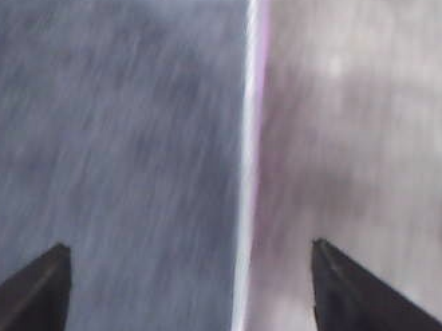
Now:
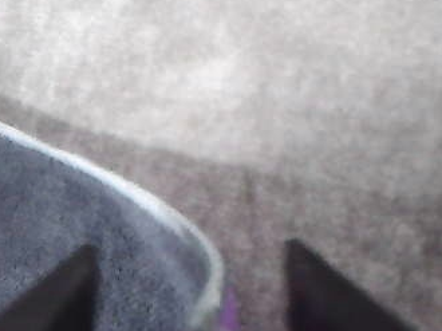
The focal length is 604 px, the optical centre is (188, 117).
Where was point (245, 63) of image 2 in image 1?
out of view
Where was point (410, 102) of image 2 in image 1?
out of view
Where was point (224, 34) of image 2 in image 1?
out of view
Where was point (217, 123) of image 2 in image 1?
out of view
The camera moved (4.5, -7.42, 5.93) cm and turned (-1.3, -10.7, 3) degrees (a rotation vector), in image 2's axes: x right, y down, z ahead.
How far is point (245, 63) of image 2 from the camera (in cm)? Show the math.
In image 1: out of view, so can't triangulate
Depth: about 15.9 cm
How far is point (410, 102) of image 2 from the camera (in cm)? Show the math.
In image 1: out of view, so can't triangulate
Depth: about 12.7 cm
